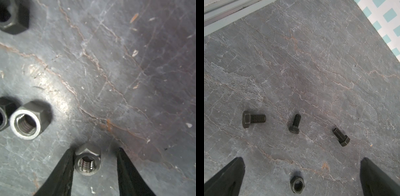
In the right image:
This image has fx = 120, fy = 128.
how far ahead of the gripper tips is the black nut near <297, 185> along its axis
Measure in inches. 2.1in.
